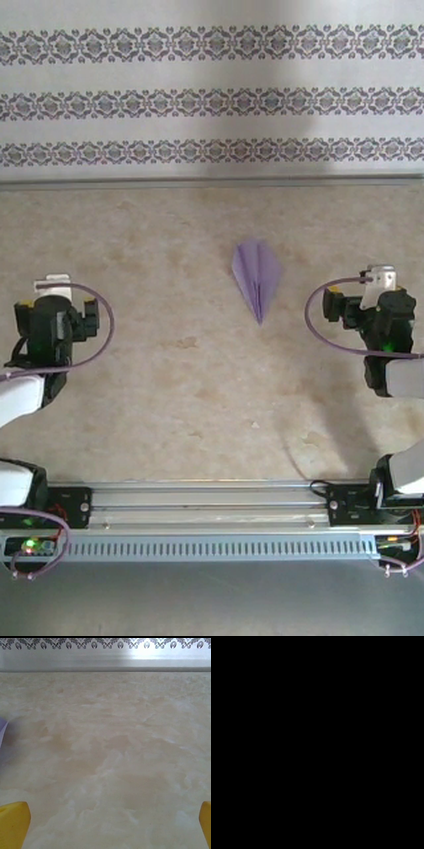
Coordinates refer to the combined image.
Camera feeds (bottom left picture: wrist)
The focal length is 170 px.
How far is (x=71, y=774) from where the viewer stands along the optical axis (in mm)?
210

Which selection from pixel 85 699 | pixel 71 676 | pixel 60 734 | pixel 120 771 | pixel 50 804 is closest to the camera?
pixel 50 804

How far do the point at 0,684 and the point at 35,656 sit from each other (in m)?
0.113

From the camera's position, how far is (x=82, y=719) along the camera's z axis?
11.03 inches

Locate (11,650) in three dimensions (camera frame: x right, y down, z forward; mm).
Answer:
(-223, -220, 422)

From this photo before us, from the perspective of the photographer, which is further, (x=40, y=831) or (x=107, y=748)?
(x=107, y=748)

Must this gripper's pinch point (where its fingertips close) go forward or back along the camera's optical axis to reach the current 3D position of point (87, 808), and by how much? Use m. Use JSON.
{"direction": "forward", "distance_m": 0.087}

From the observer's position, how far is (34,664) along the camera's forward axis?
0.438m

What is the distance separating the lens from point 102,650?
404 mm

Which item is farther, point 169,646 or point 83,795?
point 169,646

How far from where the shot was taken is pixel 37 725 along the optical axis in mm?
276

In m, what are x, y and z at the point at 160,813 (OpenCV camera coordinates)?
(0.056, 0.071, 0.171)

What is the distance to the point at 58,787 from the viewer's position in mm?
199

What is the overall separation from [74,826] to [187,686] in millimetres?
320

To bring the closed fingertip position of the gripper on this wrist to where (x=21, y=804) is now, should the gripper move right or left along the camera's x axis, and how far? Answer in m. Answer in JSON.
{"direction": "left", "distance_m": 0.048}

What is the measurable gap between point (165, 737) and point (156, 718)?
42 millimetres

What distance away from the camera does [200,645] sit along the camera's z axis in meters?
0.378

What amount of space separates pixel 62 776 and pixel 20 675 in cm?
30.8

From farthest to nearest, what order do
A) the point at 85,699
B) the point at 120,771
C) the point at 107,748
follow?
1. the point at 85,699
2. the point at 107,748
3. the point at 120,771

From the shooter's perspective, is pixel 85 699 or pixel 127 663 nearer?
pixel 85 699

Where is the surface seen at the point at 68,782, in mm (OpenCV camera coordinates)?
(-43, 45, 203)

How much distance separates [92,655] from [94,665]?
2.3 cm

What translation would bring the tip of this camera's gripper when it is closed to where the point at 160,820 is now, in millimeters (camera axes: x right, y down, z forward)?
(49, 40, 73)

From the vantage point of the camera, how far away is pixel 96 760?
22.2 centimetres

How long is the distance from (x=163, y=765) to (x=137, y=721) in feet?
0.289

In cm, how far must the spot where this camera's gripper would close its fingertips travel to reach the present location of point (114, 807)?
9.1

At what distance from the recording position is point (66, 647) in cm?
40.7
